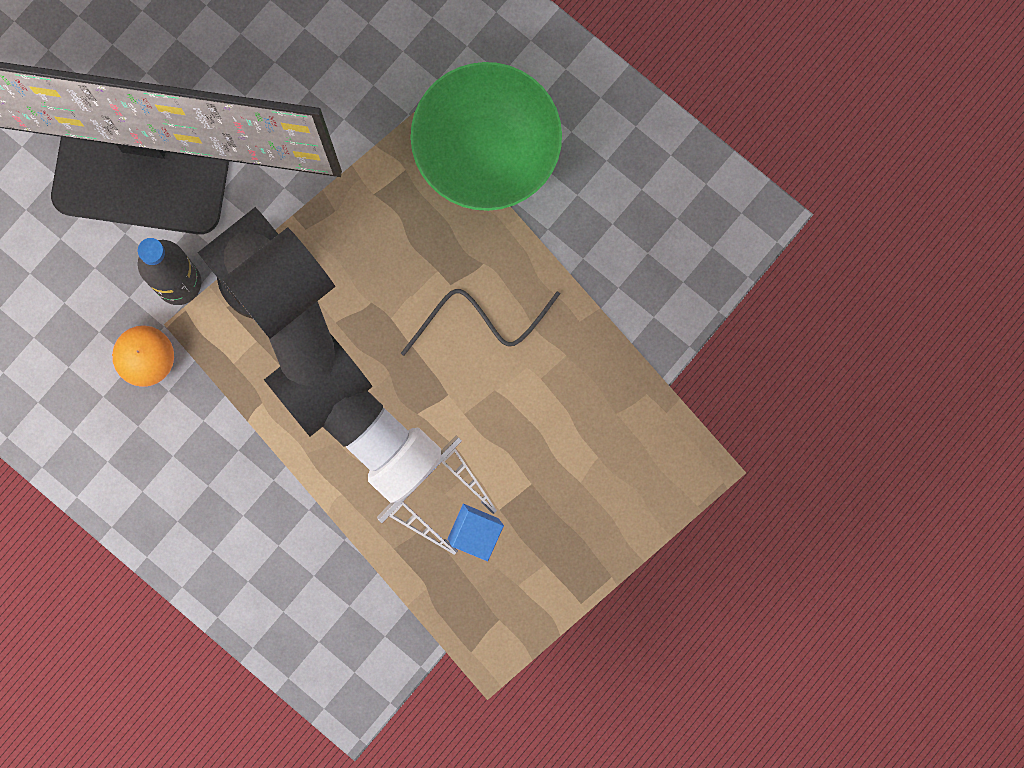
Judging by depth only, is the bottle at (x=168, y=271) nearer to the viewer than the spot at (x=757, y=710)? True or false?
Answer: True.
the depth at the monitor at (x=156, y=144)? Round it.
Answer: Roughly 9 ft.
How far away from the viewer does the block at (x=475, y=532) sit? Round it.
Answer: Roughly 8 ft.
